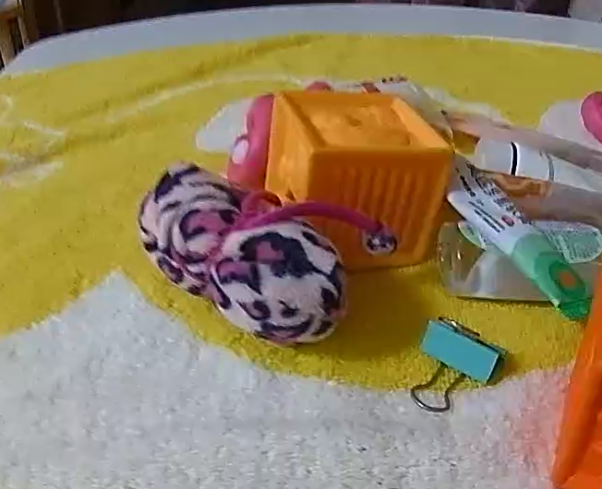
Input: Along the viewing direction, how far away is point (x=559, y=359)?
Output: 17.7 cm, roughly.
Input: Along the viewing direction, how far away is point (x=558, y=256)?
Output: 17.9 cm, roughly.
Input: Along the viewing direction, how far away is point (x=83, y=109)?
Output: 37.4 cm, roughly.
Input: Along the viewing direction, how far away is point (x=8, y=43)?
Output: 131.1 cm, roughly.
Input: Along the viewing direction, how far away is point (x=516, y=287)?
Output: 19.6 cm, roughly.
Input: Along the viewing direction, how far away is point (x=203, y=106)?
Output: 35.7 cm, roughly.
